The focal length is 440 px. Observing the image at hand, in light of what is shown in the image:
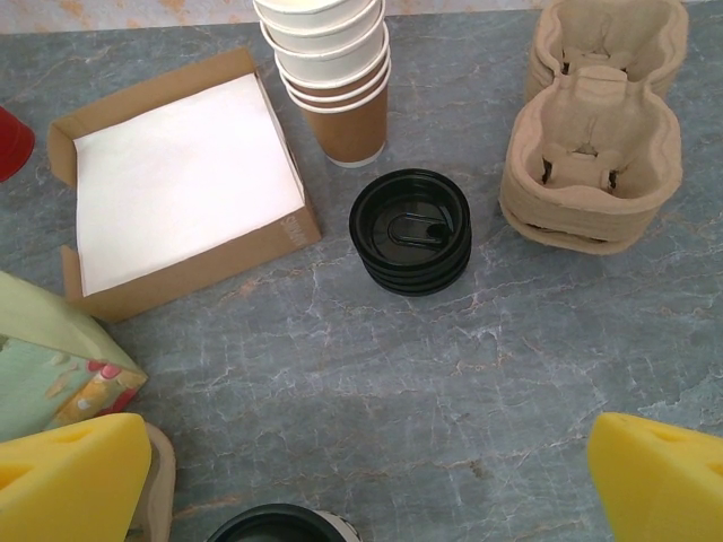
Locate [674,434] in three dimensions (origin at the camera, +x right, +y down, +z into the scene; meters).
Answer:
(0.056, 0.030, 0.079)

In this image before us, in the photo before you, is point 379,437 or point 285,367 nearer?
point 379,437

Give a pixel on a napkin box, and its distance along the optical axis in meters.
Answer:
[170,181], 0.412 meters

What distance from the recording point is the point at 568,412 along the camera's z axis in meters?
0.317

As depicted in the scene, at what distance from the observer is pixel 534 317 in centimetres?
34.8

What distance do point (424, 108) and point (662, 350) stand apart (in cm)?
30.0

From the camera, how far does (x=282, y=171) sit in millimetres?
404

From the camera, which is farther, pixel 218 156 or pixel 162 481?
pixel 218 156

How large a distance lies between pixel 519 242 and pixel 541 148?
0.090 metres

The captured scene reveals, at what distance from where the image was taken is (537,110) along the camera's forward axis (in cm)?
31.4

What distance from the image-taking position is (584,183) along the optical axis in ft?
1.064

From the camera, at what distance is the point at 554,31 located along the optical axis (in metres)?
0.345

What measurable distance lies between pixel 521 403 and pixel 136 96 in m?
0.453

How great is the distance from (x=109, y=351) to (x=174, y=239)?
4.14 inches

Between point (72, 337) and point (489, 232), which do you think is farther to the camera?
point (489, 232)

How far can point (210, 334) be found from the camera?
0.378 meters

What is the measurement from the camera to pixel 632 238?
308mm

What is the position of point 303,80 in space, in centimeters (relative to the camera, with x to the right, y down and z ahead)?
(-4.5, -13.5, 31.9)
